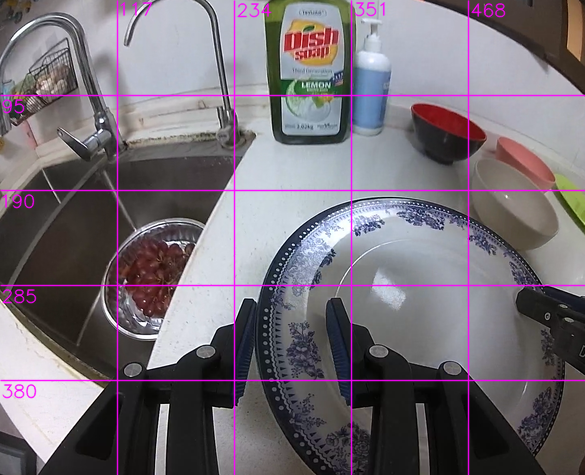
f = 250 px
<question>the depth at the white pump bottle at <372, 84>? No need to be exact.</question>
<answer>284 mm</answer>
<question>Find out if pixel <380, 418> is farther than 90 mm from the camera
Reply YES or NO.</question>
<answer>NO</answer>
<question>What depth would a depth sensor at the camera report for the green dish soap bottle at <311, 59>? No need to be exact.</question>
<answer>233 mm</answer>
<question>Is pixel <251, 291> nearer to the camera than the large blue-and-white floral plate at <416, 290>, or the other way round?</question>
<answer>The large blue-and-white floral plate at <416, 290></answer>
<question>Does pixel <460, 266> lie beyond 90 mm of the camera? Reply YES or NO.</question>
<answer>YES</answer>
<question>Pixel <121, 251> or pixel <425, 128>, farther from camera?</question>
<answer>Pixel <121, 251></answer>
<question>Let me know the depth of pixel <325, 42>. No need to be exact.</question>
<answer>217 mm</answer>
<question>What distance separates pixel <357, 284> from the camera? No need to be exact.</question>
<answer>145 mm</answer>
